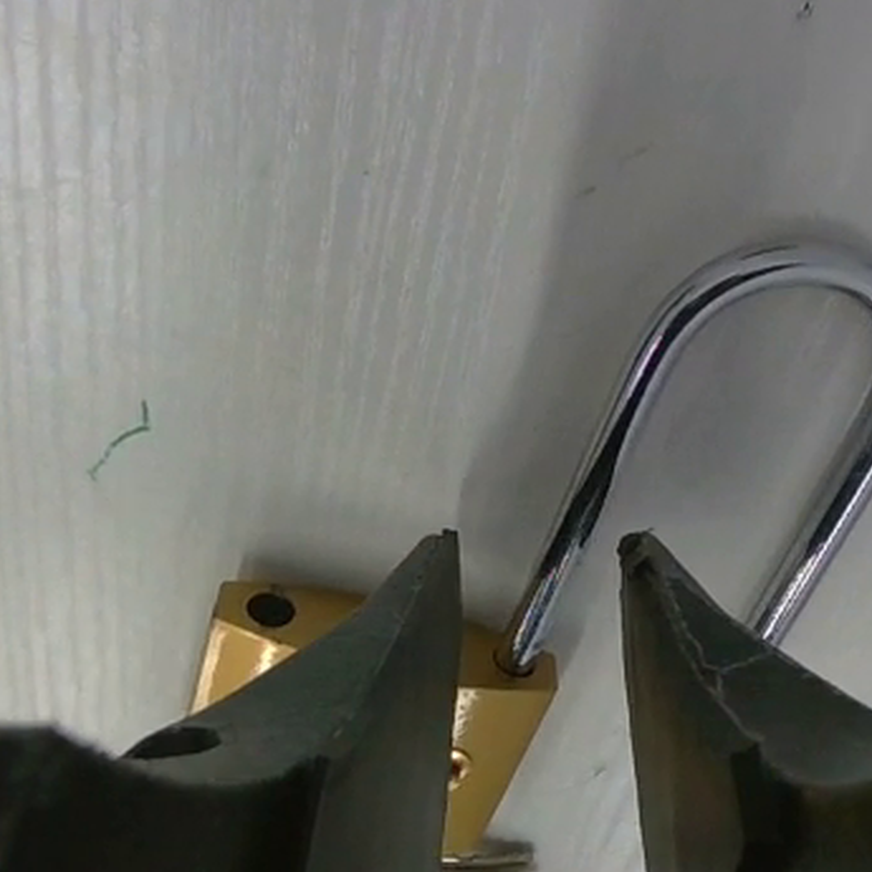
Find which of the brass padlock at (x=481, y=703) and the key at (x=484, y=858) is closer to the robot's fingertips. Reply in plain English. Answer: From the fingertips, the nearer of the brass padlock at (x=481, y=703) and the key at (x=484, y=858) is the brass padlock.
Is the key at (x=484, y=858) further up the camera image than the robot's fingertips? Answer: No.
